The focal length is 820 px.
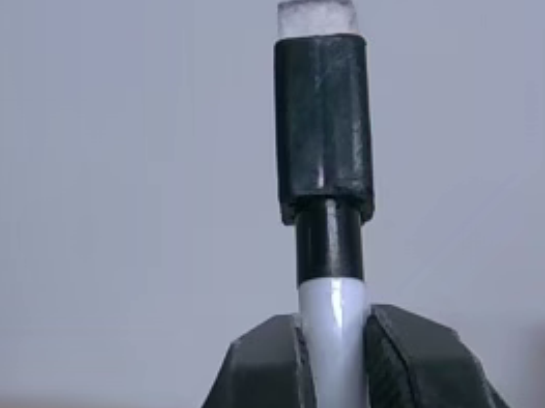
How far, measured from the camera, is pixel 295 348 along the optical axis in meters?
0.087

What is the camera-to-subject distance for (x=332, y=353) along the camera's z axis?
0.100 m

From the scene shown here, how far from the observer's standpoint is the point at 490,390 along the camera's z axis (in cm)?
7.3

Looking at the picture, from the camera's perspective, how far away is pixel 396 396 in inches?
2.93

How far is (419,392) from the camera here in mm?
72

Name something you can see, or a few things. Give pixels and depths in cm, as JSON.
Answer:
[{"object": "white marker", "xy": [326, 160], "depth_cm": 11.2}]
